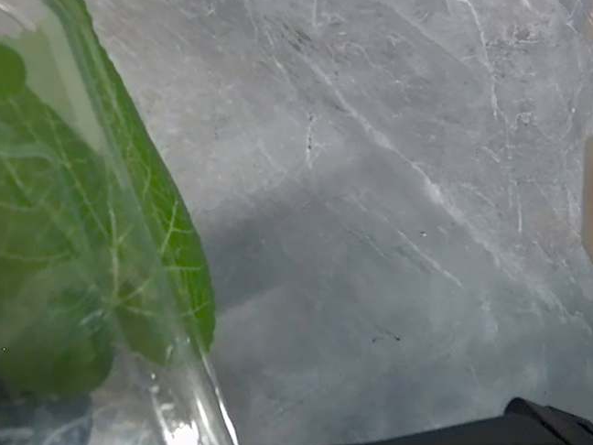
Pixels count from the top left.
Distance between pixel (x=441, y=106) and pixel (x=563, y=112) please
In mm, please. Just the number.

129

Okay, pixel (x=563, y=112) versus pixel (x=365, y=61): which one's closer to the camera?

pixel (x=365, y=61)

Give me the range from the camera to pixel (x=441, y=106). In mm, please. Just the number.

298

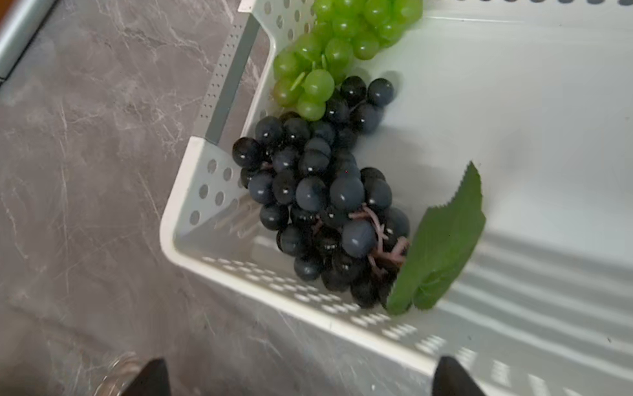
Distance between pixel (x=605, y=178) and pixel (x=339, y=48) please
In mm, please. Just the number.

169

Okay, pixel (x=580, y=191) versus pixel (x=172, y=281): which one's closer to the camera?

pixel (x=580, y=191)

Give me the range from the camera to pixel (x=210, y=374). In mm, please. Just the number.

309

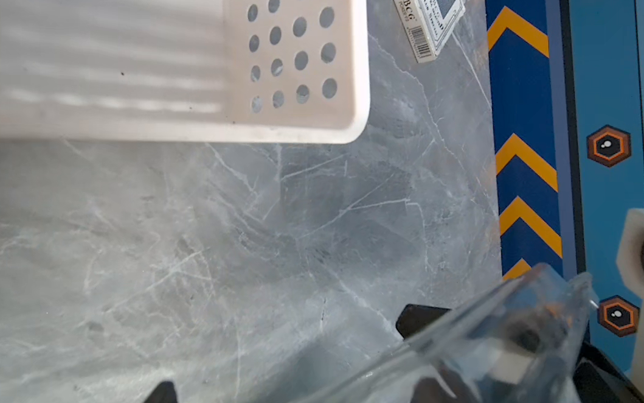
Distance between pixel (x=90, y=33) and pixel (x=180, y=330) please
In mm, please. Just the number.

133

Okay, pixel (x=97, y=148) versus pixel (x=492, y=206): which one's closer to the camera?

pixel (x=97, y=148)

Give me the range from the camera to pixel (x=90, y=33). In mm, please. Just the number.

163

